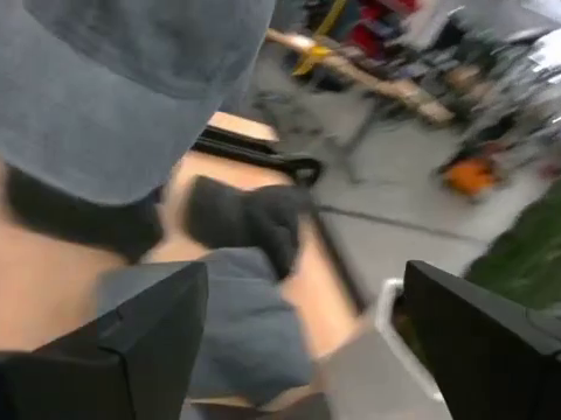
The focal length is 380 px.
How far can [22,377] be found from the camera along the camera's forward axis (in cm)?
3.7

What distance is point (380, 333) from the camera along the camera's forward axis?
345 mm

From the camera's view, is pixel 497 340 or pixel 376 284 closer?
pixel 497 340

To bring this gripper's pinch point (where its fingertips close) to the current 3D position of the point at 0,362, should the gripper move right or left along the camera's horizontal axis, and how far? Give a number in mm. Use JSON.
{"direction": "left", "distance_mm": 34}

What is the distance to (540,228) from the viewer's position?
29.5cm

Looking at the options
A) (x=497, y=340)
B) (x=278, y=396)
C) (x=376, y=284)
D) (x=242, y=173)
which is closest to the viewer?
(x=497, y=340)

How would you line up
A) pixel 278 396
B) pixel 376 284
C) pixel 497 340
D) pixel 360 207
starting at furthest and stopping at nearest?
pixel 360 207 → pixel 376 284 → pixel 278 396 → pixel 497 340

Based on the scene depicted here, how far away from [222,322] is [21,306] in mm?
181

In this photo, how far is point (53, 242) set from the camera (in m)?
0.389

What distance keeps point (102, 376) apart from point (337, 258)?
57.2cm

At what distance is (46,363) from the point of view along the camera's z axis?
4.1 cm

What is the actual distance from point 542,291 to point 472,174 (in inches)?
172.31

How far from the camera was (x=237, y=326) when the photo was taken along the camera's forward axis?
34.9 cm

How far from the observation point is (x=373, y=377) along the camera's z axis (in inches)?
13.93

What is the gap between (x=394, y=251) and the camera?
2609 mm

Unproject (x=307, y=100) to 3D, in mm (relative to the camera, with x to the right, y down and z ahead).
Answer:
(275, -1108, 3827)

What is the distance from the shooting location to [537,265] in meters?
0.292

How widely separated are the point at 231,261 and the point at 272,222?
12.1cm

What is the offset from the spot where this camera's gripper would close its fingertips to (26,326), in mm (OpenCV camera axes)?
(-229, 82, 208)

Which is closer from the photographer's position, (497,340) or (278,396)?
(497,340)

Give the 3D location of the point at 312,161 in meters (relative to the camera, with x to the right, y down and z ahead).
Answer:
(0.065, -0.099, 0.771)

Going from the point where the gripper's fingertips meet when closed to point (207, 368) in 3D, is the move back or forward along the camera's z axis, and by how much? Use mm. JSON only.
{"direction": "forward", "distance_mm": 233}

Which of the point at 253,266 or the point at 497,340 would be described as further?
the point at 253,266

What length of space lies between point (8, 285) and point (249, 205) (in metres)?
0.294

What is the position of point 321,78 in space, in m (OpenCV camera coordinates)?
(0.311, -0.994, 2.855)

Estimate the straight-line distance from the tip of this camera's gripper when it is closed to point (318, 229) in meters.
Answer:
0.550

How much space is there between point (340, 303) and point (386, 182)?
311.2 cm
